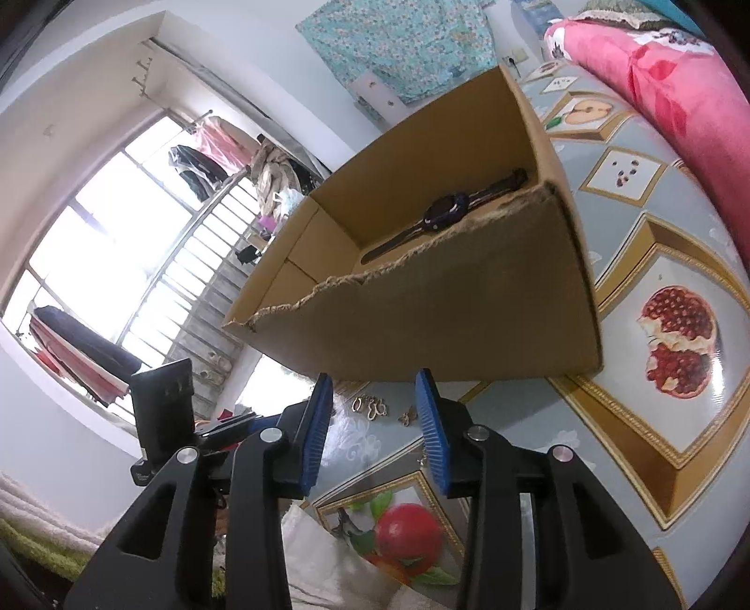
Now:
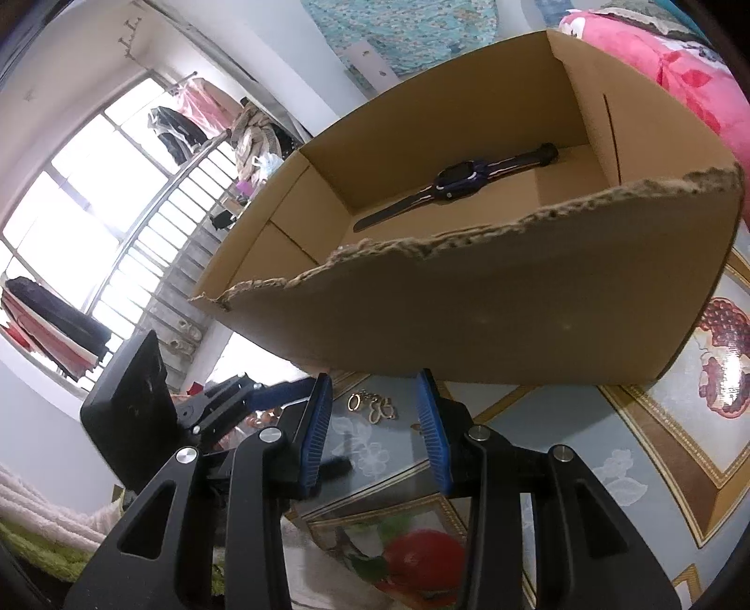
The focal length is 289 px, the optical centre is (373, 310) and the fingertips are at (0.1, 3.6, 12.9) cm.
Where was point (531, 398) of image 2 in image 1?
[490, 391]
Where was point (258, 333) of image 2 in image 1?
[278, 351]
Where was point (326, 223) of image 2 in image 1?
[337, 258]
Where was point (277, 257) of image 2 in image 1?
[295, 290]
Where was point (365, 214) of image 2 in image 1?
[370, 248]
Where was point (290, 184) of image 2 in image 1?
[303, 225]
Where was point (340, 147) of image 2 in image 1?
[344, 191]
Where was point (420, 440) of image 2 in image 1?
[405, 431]
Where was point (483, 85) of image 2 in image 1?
[455, 123]
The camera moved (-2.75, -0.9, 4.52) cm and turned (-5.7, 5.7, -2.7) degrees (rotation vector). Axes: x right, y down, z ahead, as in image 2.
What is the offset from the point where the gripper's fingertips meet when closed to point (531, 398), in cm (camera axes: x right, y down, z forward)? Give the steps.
In image 1: (490, 391)
Lens distortion: too large to triangulate
Estimated depth: about 12.5 cm
Right of the camera: about 8.0 cm
Down from the camera: about 4.4 cm
From the fingertips = (right, down, depth) - fingertips = (8.0, 4.4, 12.5) - (0.1, 3.6, 12.9) = (7.9, 0.8, -0.4) cm
Between the fingers? no
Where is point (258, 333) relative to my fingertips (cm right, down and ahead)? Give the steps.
In image 1: (278, 351)
Lens distortion: small
Corrected for the turn = (278, 351) rotated by (5.7, -5.7, 2.7) degrees = (245, 318)
Parallax in y = 318 - 333 = -15 px
Pixels from centre = 318 - 310 = 8 px
Depth = (focal length * move down - pixels from centre * move ahead) / parallax = (289 * (-0.9) - 8 * 4.52) / (-15) = (-260.1 - 36.16) / (-15) = -296.26 / (-15) = 19.8 cm
Right of the camera: about -8.3 cm
Down from the camera: about 1.7 cm
From the fingertips = (right, down, depth) - fingertips = (-8.3, 1.7, 19.8) - (0.1, 3.6, 12.9) = (-8.4, -1.9, 6.9) cm
Between the fingers? no
